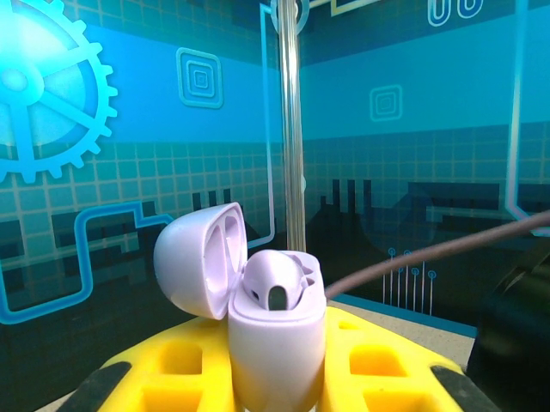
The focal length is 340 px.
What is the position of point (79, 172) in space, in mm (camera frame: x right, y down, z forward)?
(-317, -54, 539)

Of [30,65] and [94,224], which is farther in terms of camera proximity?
[94,224]

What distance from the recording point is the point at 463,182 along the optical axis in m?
0.672

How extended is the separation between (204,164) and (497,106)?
0.584 meters

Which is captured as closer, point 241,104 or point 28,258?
point 28,258

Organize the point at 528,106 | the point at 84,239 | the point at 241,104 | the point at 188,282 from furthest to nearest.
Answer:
the point at 241,104 > the point at 528,106 > the point at 84,239 > the point at 188,282

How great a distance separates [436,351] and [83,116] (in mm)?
732

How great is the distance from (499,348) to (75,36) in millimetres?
654

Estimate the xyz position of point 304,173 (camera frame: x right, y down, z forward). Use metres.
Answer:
(0.082, -0.087, 0.924)

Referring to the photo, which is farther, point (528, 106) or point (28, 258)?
point (528, 106)

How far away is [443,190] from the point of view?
698mm

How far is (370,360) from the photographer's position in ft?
0.228

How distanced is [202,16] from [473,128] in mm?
596

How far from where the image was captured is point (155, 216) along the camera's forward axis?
0.644m

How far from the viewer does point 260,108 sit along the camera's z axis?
2.774 ft

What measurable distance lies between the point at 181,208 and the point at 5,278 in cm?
30.6

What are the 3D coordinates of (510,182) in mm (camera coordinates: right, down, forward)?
(442, -43, 620)

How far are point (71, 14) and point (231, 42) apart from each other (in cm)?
33.7

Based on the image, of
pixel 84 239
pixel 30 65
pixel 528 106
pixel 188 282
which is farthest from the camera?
pixel 528 106

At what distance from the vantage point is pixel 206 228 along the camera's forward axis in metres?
0.071

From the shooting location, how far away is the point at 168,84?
65.2cm

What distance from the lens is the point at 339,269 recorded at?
0.896 meters

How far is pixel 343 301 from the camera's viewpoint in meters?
0.861
